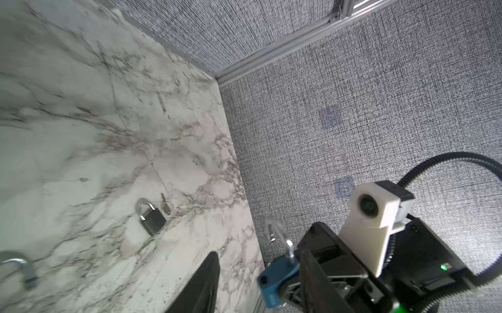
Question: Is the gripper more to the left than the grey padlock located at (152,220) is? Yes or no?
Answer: no

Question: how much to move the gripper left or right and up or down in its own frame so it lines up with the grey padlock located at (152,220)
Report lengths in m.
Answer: Move the gripper 0.168 meters to the left and 0.119 meters down.

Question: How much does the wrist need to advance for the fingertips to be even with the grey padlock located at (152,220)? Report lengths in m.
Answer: Still 0.153 meters.

